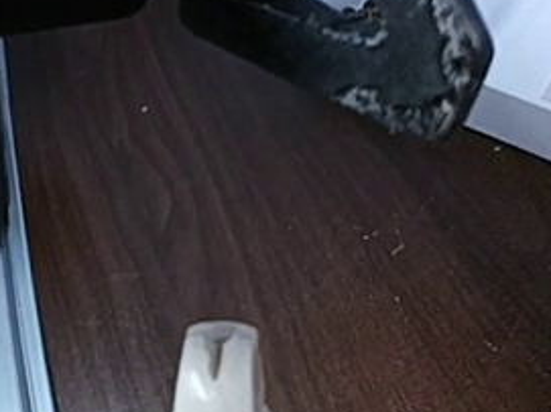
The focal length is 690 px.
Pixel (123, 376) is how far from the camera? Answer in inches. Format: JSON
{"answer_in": 13.9}
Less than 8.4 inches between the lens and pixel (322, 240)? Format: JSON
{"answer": false}
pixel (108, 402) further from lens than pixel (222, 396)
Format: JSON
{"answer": true}
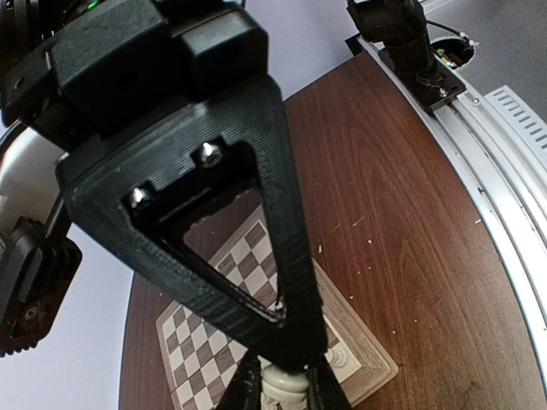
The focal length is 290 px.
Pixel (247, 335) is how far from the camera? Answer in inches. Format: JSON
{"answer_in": 2.9}
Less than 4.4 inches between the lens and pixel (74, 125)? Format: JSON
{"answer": true}
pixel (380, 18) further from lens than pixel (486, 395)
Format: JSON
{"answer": true}
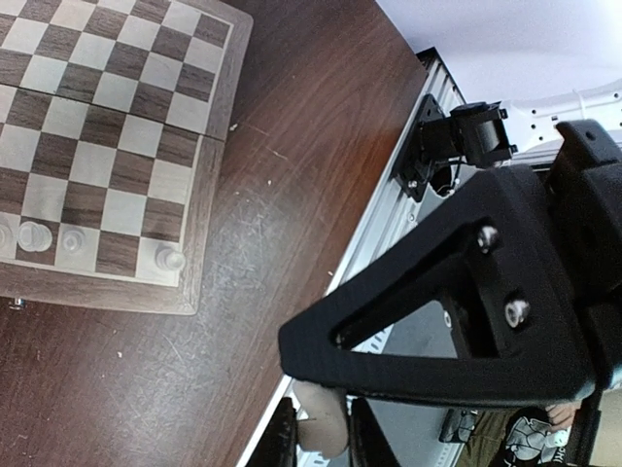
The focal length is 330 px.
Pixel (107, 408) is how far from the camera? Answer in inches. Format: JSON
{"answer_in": 8.2}
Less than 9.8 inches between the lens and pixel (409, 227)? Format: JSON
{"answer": false}
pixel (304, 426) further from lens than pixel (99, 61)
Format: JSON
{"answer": false}
